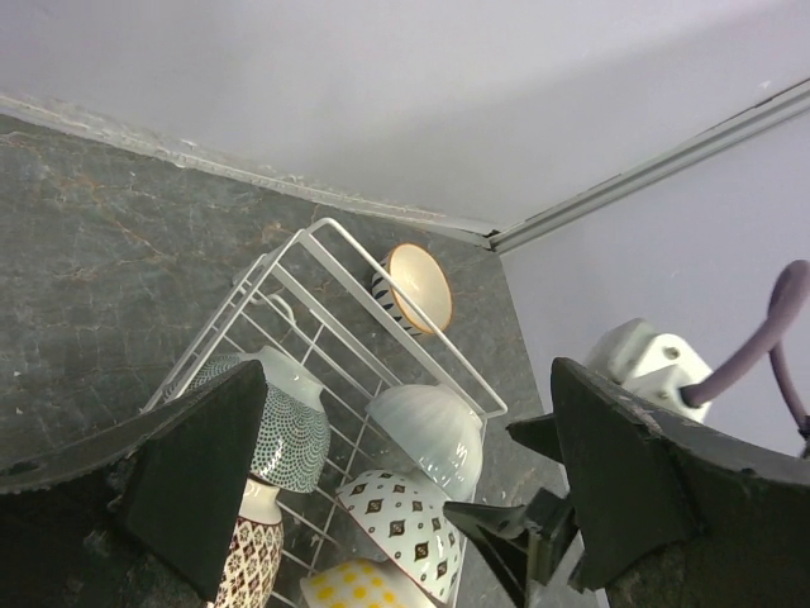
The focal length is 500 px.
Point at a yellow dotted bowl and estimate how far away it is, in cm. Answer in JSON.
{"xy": [358, 583], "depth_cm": 31.5}
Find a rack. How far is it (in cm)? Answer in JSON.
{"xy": [324, 310], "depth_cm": 45.0}
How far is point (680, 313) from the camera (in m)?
0.742
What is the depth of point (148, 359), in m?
0.375
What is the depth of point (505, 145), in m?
0.586
